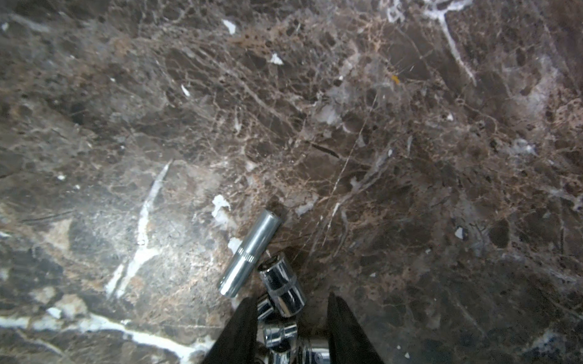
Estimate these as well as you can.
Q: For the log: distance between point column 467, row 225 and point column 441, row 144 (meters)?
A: The distance is about 0.052 m.
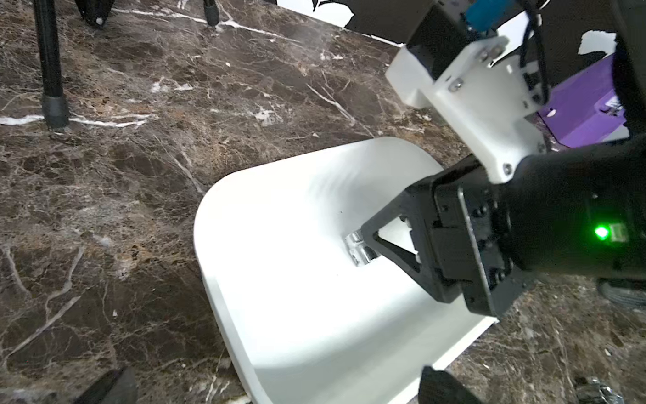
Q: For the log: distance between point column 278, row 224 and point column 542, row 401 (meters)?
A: The distance is about 0.281 m.
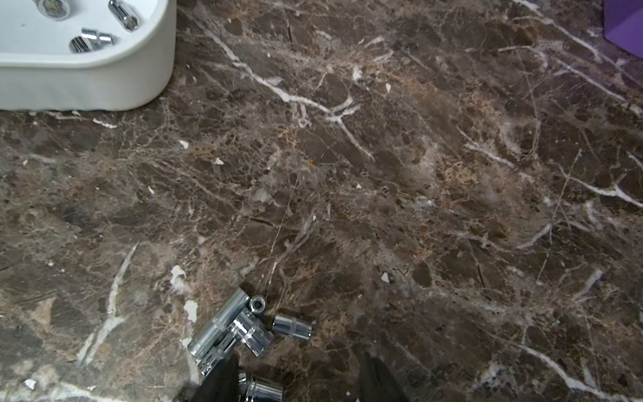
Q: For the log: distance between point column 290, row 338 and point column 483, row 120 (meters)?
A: The distance is about 0.250 m.
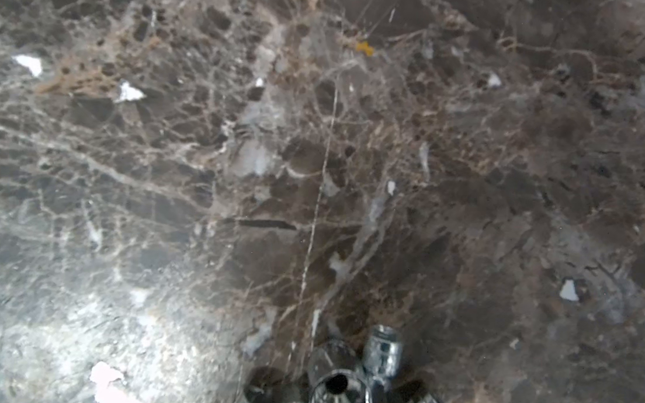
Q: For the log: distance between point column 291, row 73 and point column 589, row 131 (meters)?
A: The distance is about 0.098 m.
